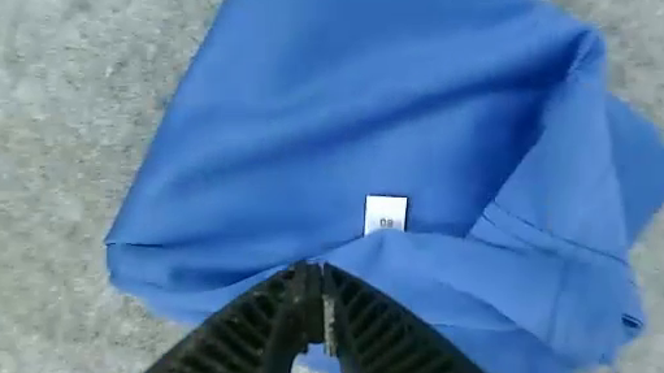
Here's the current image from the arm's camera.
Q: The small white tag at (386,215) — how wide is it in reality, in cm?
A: 1.6 cm
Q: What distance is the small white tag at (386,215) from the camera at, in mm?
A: 223 mm
